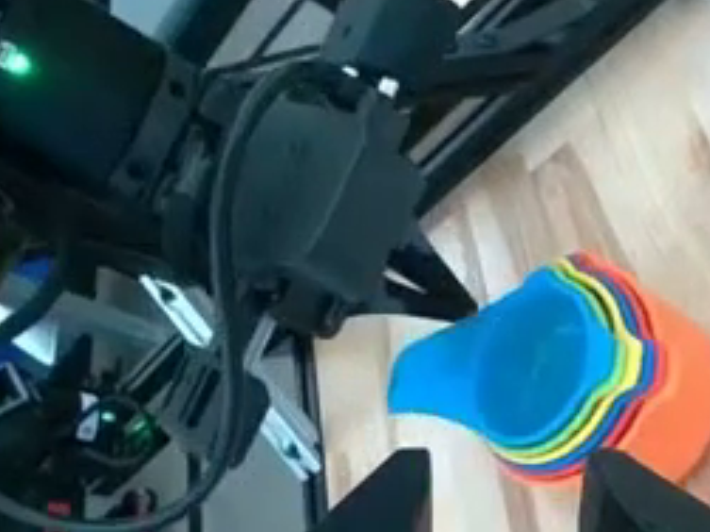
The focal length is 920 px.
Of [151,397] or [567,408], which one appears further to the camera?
[151,397]

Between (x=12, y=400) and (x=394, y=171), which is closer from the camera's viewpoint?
(x=394, y=171)

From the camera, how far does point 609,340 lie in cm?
30.5

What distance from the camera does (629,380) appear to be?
29.9 centimetres

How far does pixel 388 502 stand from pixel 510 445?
248mm

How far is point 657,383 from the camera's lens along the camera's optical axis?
0.303 metres

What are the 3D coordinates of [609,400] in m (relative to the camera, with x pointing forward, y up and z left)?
(0.300, -0.045, -0.086)

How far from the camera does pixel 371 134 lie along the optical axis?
0.903 ft

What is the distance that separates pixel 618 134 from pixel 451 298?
11.9 centimetres

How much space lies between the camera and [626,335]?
0.998 ft

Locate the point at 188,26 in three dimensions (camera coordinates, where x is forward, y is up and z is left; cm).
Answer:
(82.7, 20.5, 14.2)

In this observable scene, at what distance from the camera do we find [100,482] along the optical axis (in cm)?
69.7

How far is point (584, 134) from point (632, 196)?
0.053 meters

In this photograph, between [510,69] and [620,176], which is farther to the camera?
[510,69]

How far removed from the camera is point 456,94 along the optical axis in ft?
1.509

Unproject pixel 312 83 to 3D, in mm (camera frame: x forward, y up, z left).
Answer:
(293, 56, 12)

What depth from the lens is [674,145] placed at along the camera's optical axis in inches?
15.46

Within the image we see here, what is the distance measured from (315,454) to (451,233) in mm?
147

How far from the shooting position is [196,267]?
0.314 meters

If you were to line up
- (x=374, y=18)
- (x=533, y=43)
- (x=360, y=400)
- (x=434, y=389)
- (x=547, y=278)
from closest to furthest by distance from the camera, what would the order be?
(x=374, y=18), (x=547, y=278), (x=434, y=389), (x=533, y=43), (x=360, y=400)

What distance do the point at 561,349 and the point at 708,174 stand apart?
0.109 metres

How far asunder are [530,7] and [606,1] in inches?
2.68

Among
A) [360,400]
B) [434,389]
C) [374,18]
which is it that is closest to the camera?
[374,18]
